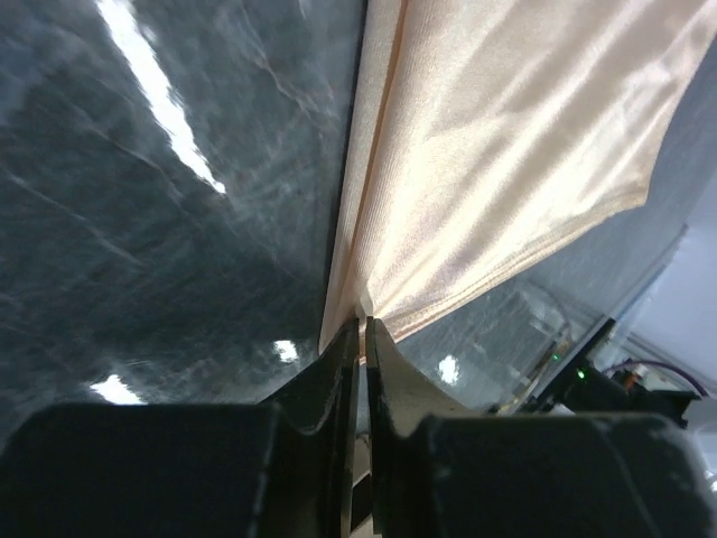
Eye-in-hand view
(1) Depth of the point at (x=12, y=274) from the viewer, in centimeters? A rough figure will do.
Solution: Approx. 7 centimeters.
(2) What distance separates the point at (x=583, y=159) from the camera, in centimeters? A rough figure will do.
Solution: Approx. 20 centimeters.
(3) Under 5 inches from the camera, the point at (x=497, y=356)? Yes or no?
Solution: No.
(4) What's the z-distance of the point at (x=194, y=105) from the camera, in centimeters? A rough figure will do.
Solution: Approx. 8 centimeters.
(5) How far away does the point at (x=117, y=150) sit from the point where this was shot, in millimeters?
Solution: Approx. 73 millimeters.
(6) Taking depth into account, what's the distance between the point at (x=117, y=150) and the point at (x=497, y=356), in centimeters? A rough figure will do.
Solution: Approx. 28 centimeters.
